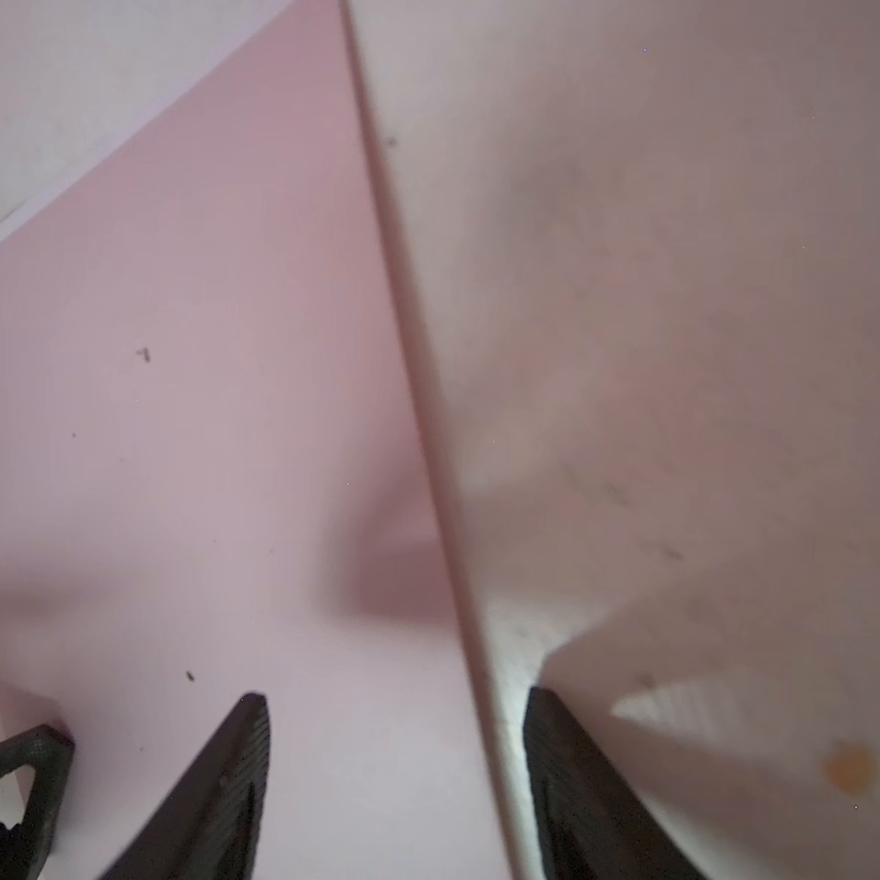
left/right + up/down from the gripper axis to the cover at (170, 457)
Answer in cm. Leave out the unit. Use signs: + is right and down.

(-6.0, -2.2)

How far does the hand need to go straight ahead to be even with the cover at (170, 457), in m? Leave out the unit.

0.059

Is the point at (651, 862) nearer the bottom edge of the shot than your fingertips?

yes

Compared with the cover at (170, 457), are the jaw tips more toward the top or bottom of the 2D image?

bottom

